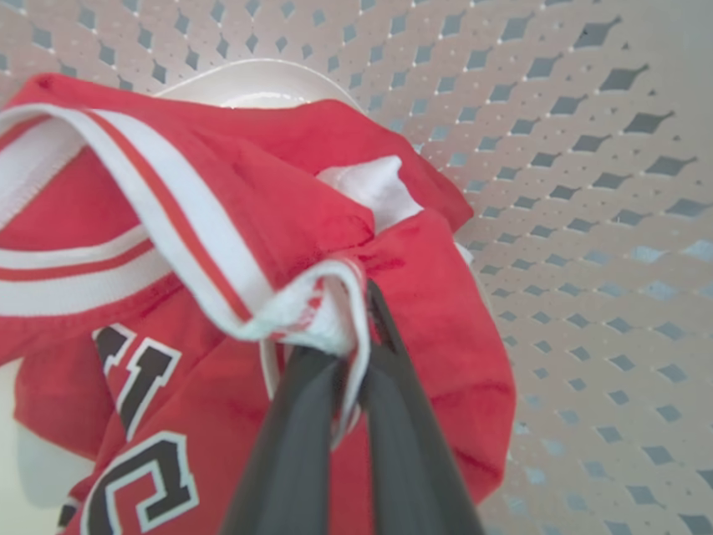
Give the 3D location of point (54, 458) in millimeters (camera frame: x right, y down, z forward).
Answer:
(-111, 70, 147)

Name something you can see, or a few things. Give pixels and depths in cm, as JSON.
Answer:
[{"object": "basket wall", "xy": [578, 226], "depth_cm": 12.7}, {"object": "clothing", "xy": [226, 226], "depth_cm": 9.3}]

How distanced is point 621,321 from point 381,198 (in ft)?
0.28

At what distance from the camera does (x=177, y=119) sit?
0.385 feet

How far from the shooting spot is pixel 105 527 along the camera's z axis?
0.11 m

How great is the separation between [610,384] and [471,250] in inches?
2.71

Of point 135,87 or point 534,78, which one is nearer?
point 534,78

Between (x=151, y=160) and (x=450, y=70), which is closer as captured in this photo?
(x=151, y=160)

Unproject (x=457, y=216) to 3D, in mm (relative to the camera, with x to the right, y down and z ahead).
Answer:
(38, -19, 154)

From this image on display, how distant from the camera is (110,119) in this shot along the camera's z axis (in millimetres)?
99

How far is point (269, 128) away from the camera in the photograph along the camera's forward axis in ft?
0.43

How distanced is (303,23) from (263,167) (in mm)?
59

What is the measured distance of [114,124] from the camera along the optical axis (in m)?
0.10

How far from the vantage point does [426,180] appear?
0.467 feet

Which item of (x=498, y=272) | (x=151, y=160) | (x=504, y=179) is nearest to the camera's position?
(x=151, y=160)

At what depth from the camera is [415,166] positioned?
14.0 cm

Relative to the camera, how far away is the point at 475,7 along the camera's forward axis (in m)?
0.10

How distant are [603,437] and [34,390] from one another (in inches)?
7.24
